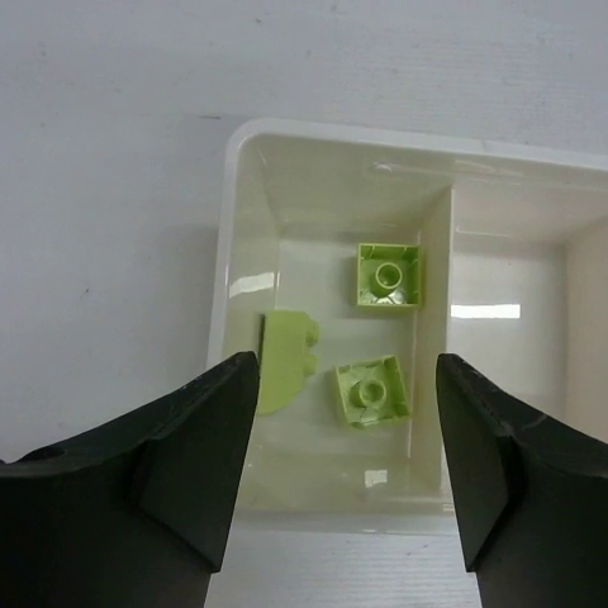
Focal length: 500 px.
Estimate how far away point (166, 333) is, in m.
0.254
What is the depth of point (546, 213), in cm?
23.5
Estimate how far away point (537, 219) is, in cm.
24.3
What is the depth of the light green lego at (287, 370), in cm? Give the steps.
True span ≈ 4.3 cm
Endpoints: (285, 406), (291, 311)
Apparent span = √((291 − 285)² + (406 − 311)²) = 95 px
Depth = focal length × true span ÷ apparent span = 500 × 4.3 ÷ 95 = 22.6 cm
